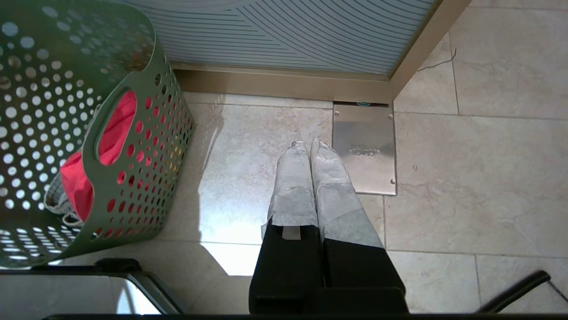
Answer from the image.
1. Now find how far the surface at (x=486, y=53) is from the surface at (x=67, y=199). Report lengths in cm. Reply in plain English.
~102.8cm
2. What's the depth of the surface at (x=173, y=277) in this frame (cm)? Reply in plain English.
The depth is 61.6cm.
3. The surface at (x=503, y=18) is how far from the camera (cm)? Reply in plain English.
73.9cm from the camera.
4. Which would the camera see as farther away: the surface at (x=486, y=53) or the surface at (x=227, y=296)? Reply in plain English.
The more distant is the surface at (x=486, y=53).
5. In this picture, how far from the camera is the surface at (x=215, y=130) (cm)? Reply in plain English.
It's roughly 69.2cm from the lens.
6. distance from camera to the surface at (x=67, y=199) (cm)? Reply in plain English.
Maybe 56.6cm.
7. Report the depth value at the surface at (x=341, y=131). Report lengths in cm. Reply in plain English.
68.8cm or so.
